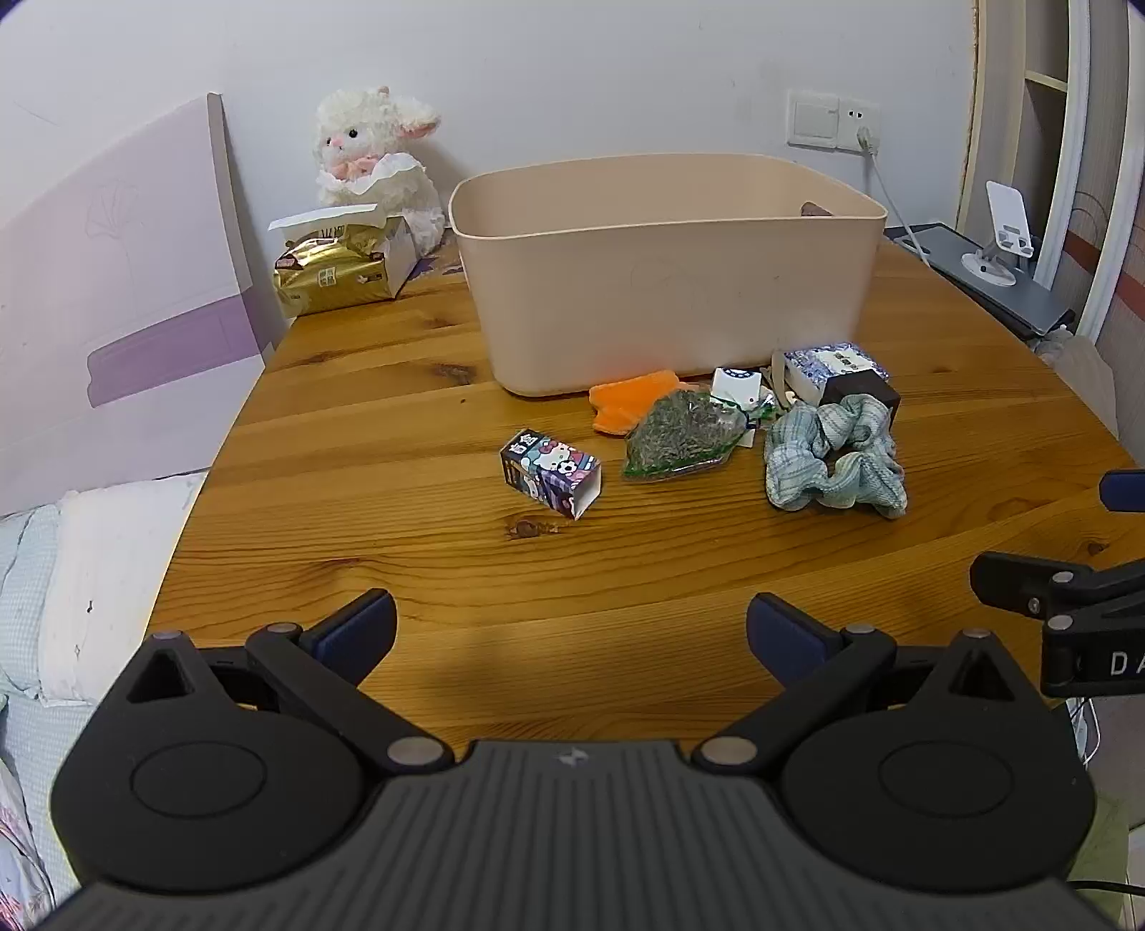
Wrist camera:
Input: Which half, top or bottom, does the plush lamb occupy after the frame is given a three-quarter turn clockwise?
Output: Bottom
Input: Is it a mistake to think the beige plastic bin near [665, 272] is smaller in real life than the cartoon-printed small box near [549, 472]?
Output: Yes
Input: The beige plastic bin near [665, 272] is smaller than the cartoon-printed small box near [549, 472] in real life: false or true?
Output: False
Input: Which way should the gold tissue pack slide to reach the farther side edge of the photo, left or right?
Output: Right
